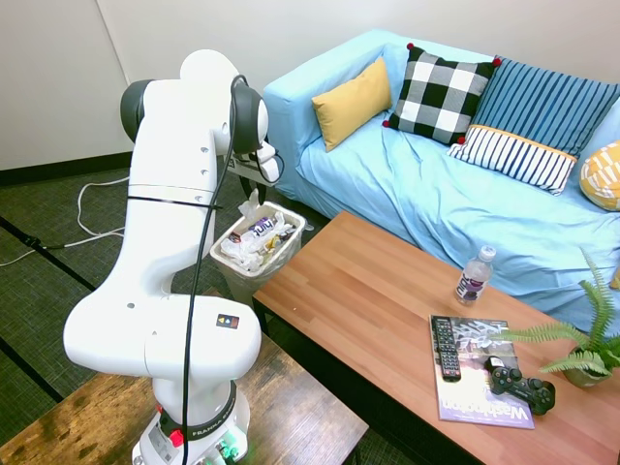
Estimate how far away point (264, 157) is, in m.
1.048
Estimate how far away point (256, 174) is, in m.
1.110
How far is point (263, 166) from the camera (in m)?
1.055
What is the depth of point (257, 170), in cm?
109.8
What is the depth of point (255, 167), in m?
1.096
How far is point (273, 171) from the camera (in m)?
1.080
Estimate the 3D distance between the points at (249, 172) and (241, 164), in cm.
3.7
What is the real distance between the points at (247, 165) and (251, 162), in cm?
4.6
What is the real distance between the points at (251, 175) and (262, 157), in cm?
10.3
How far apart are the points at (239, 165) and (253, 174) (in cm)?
5.7
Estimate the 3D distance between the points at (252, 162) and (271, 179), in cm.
7.3
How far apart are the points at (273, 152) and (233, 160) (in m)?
0.150
